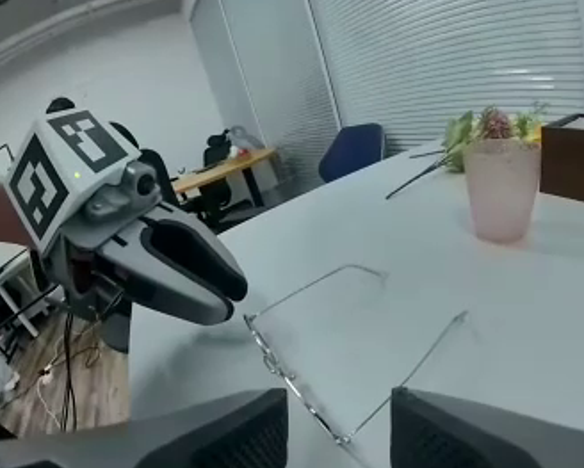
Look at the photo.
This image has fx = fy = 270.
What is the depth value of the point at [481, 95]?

~66.6 centimetres

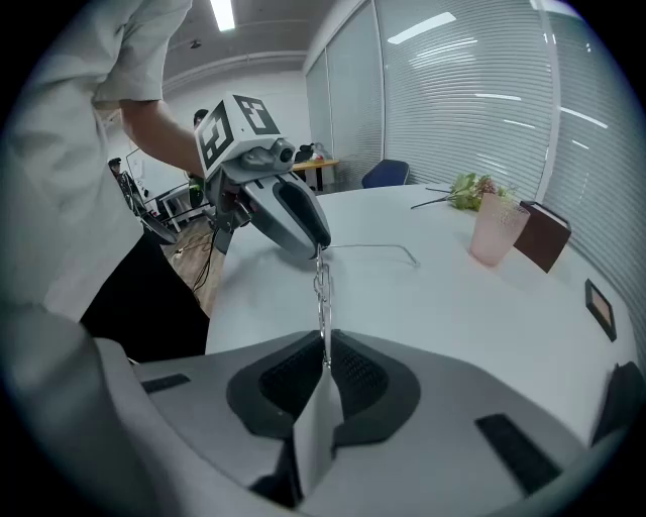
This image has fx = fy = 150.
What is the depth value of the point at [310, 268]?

~20.6 centimetres

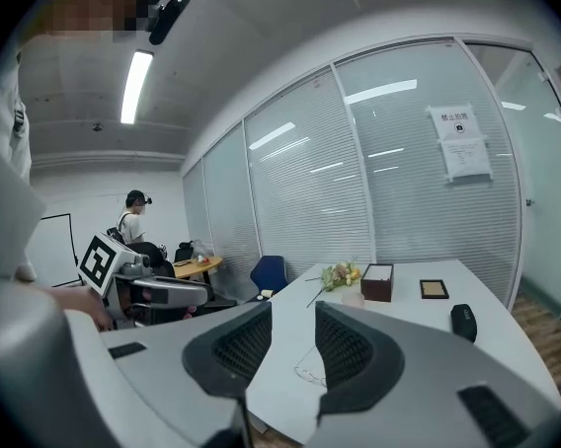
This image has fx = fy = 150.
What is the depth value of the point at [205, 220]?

~233.9 centimetres

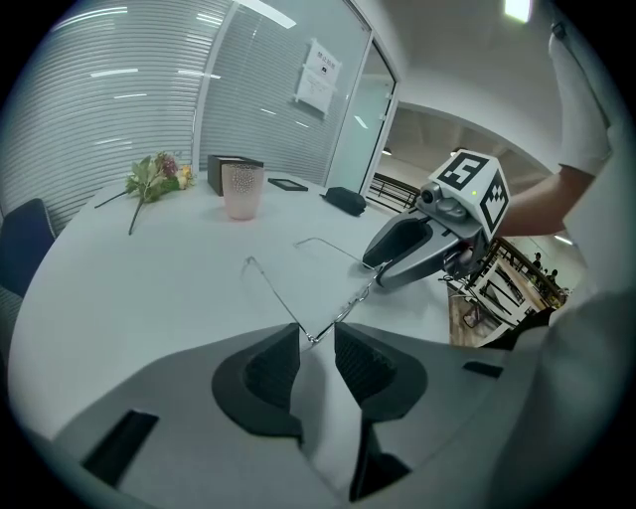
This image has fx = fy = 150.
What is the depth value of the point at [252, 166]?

~26.5 centimetres

